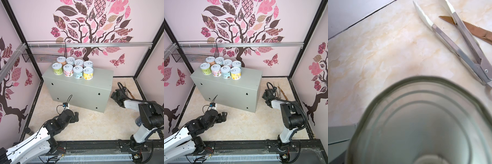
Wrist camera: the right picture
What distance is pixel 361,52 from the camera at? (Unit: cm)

About 24.6 cm.

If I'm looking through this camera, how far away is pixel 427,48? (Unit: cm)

18.5 cm or so.

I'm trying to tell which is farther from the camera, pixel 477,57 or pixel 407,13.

Pixel 407,13, it's more distant.

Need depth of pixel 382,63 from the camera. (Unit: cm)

21.1 cm, roughly.

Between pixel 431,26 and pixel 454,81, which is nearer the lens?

That would be pixel 454,81.

